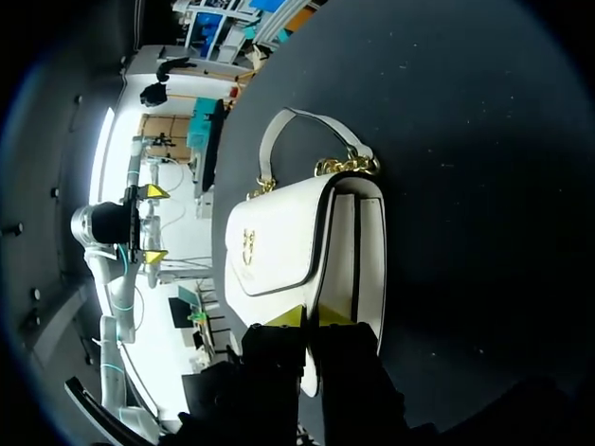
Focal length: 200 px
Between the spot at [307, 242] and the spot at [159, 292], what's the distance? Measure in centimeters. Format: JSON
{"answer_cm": 344.5}
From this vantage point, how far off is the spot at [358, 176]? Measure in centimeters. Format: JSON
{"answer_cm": 10.3}
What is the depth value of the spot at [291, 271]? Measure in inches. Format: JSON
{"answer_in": 4.4}
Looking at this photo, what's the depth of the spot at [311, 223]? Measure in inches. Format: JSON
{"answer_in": 4.0}
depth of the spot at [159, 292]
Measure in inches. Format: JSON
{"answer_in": 98.7}
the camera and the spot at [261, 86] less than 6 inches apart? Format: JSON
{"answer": false}
